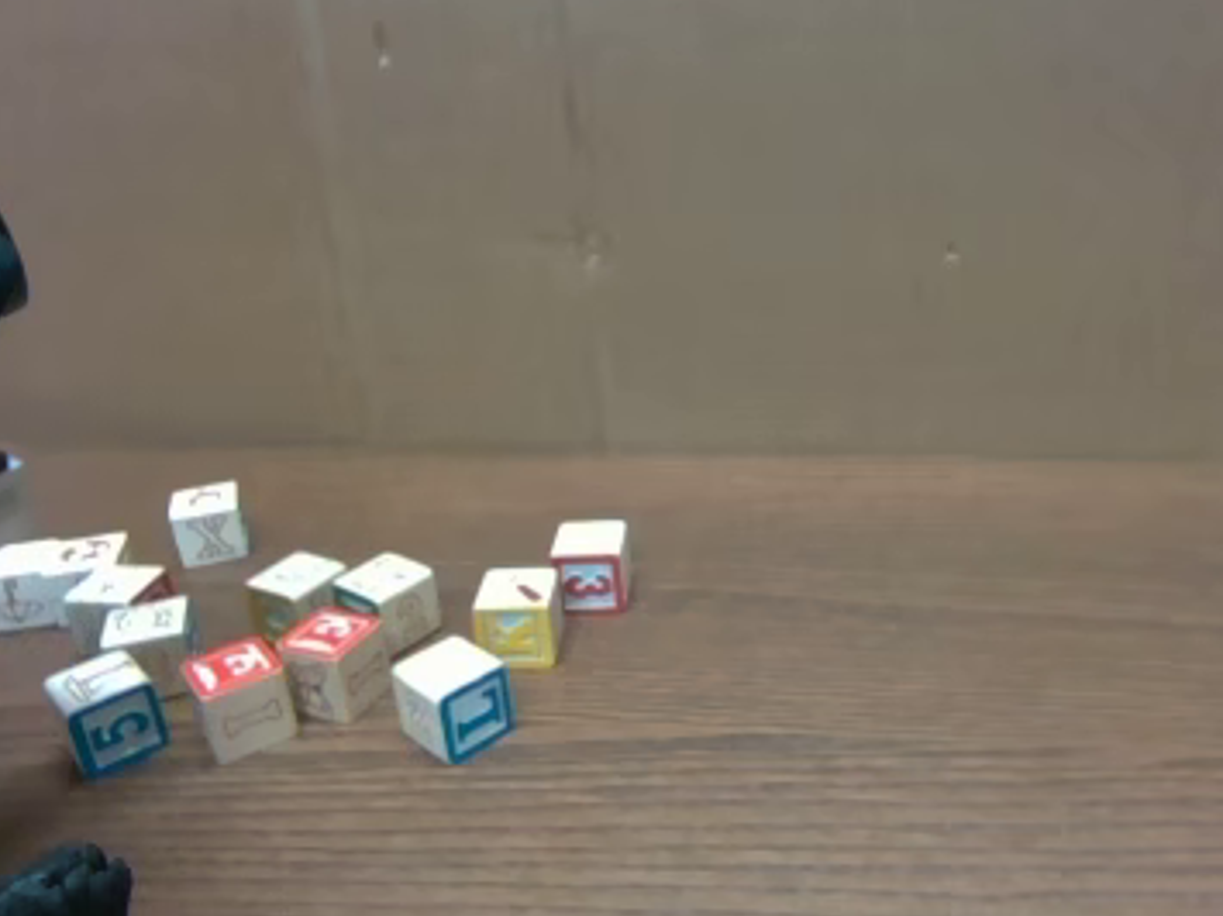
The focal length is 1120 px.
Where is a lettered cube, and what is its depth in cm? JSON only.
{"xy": [518, 594], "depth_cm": 44.9}
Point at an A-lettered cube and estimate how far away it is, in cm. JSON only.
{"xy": [235, 676], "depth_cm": 40.3}
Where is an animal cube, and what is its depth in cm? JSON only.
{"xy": [449, 680], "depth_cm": 39.6}
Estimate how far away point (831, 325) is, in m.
0.598
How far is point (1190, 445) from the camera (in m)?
0.599
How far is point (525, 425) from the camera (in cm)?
65.5
